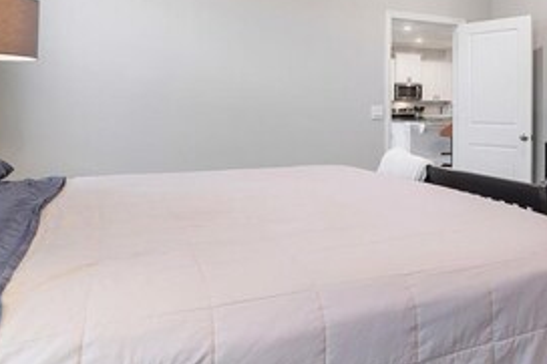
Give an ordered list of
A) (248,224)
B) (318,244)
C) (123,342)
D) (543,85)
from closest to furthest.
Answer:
(123,342)
(318,244)
(248,224)
(543,85)

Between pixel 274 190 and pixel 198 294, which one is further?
pixel 274 190

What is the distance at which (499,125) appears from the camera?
14.4 feet

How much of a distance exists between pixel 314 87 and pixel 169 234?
299 centimetres

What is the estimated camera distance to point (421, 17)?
4.61 meters

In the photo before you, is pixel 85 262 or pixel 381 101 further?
pixel 381 101

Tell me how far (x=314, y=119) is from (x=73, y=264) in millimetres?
3276

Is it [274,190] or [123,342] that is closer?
[123,342]

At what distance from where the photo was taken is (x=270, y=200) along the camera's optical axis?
6.86ft

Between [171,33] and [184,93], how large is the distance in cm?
45

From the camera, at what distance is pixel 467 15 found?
188 inches

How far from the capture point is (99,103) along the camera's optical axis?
3.92 m

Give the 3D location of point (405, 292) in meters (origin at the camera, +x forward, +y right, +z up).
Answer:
(1.08, 0.28, -0.23)

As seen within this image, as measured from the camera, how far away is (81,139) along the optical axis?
3930 millimetres

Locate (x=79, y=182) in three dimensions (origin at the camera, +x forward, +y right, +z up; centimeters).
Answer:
(275, -88, 3)

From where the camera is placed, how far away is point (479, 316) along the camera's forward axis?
110 cm

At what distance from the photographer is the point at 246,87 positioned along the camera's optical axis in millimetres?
4179

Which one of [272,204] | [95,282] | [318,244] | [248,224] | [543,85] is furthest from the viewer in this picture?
[543,85]

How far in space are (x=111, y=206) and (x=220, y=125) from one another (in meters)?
2.16

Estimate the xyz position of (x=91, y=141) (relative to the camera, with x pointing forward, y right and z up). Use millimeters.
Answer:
(3947, -1203, 316)

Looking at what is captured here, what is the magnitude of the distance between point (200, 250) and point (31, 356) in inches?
19.7

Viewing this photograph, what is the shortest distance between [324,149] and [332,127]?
0.67 feet

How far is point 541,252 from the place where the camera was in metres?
1.23
